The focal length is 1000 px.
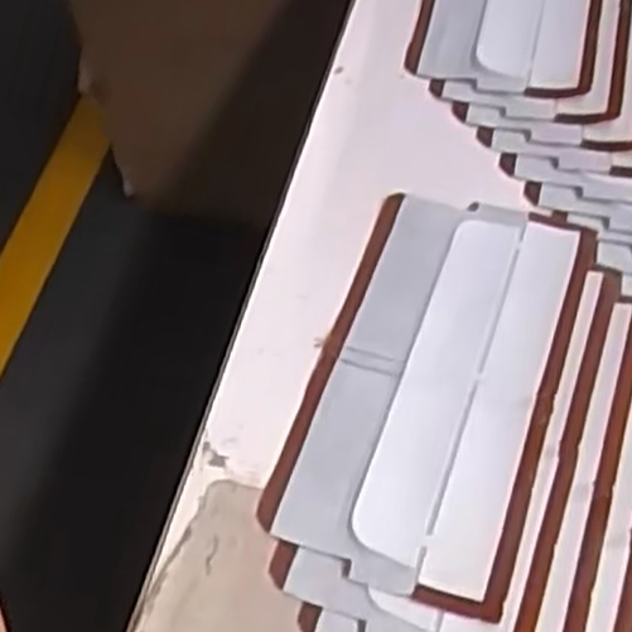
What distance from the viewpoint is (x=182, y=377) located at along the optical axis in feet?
5.582

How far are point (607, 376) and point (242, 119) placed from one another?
1.151 metres

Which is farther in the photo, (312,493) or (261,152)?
(261,152)

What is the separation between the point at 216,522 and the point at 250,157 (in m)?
1.251

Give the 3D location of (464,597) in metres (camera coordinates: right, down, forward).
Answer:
(0.068, 0.128, 0.457)

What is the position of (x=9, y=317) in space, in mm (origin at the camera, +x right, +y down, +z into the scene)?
(-552, 2, 1829)

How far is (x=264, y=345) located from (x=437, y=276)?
0.106 meters

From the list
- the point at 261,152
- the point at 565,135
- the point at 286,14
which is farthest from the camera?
the point at 261,152

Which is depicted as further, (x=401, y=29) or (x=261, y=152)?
(x=261, y=152)

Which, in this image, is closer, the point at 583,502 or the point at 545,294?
the point at 583,502

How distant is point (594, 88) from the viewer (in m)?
0.617

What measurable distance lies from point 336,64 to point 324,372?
0.226 meters

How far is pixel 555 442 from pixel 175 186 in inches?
56.05

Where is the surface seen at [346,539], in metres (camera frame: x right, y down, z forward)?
(0.015, 0.106, 0.480)

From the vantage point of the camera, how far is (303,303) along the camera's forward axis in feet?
1.850

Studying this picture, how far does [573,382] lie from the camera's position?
0.515m

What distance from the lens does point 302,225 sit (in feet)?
1.930

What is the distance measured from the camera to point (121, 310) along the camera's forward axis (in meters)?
1.658

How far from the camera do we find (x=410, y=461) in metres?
0.500

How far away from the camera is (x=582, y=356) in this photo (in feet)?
1.728

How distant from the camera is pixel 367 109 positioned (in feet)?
2.120

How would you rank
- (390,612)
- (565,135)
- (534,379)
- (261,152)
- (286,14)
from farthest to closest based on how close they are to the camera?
1. (261,152)
2. (286,14)
3. (565,135)
4. (534,379)
5. (390,612)

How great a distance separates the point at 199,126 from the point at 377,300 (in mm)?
1160
